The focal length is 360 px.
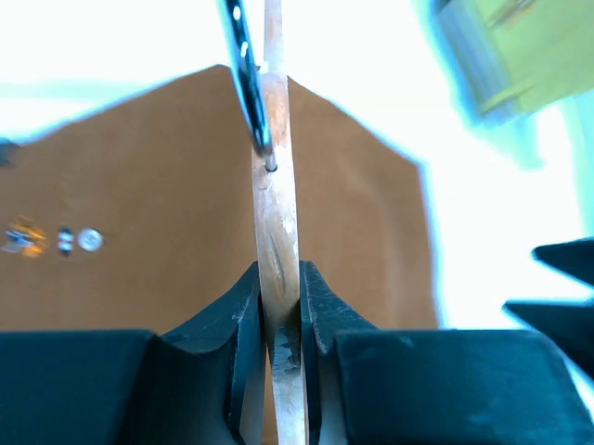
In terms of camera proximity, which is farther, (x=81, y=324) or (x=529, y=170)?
(x=529, y=170)

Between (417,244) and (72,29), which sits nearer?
(72,29)

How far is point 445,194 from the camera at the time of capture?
472 mm

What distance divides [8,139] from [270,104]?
325mm

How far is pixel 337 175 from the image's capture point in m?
0.42

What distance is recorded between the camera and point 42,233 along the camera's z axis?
32.3cm

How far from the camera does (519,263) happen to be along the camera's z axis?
496 millimetres

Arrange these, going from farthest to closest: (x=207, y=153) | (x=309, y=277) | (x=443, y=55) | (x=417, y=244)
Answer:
(x=443, y=55) > (x=417, y=244) > (x=207, y=153) > (x=309, y=277)

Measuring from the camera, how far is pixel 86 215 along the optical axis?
0.34 meters

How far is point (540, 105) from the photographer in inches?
17.20

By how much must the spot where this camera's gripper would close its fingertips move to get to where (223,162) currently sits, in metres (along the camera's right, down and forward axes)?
(-0.074, -0.084, 0.229)

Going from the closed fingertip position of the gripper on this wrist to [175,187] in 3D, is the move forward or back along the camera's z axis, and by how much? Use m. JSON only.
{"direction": "forward", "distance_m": 0.208}

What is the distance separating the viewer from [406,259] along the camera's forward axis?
437 millimetres

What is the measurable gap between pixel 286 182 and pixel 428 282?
0.37m

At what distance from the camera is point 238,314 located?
8.8 cm

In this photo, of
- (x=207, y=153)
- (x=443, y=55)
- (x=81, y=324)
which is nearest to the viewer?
(x=81, y=324)

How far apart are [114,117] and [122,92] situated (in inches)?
1.09

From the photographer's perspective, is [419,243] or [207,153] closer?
[207,153]

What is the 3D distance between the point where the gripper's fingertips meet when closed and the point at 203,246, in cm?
22.6

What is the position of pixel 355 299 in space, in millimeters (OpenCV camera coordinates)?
(62, 80, 402)

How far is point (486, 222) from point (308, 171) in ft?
0.86

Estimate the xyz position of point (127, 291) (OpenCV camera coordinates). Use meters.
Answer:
(-0.158, 0.059, 0.331)

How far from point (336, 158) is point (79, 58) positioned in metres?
0.28

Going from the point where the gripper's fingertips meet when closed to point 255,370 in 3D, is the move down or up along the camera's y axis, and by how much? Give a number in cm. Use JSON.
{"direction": "down", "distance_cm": 2.0}

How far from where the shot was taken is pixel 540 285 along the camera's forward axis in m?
0.50

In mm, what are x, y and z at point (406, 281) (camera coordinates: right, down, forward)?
(126, 64, 430)

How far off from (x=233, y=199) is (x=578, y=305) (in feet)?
0.97
